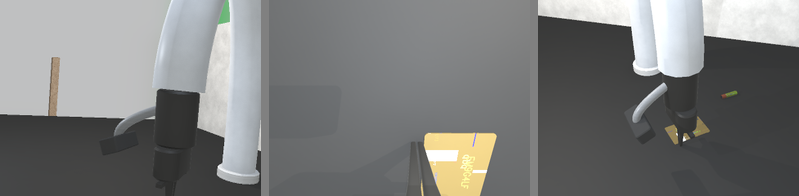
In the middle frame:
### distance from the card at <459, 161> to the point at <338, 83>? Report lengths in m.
About 0.110m.

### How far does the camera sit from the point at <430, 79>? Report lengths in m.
About 0.099m.

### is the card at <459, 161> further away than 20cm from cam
No.

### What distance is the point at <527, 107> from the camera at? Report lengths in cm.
About 10.6cm.

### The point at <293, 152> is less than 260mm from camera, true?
Yes.

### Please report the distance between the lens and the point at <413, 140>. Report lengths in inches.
About 4.6in.

